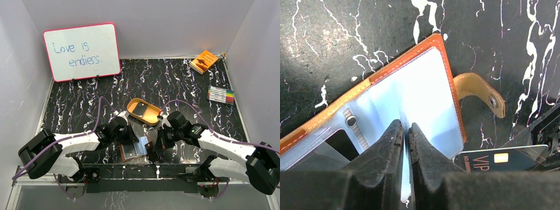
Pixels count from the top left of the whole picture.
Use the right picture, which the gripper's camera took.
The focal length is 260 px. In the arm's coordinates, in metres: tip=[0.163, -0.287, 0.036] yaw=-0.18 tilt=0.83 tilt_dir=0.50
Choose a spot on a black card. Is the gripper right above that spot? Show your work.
Black card: at (498, 159)
Where the gripper would land: (391, 118)
Gap right in the picture: about 0.052 m
Gap up in the picture: about -0.030 m
Picture right, in the arm's axes = (cos(yaw), sin(yaw)) = (cos(-0.18), sin(-0.18)) = (0.984, -0.179)
Picture up, in the arm's axes = (-sin(yaw), cos(yaw)) = (0.179, 0.984)
Move = gap right * picture right + gap up * picture up = 0.052 * (0.984, -0.179) + (-0.030) * (0.179, 0.984) = (0.046, -0.039) m
Goal = tip + move = (0.163, -0.287) + (0.046, -0.039) = (0.209, -0.326) m
Length of the move = sqrt(0.046^2 + (-0.039)^2) = 0.060 m
Lined up (within 0.02 m)? 0.060 >= 0.02, so no
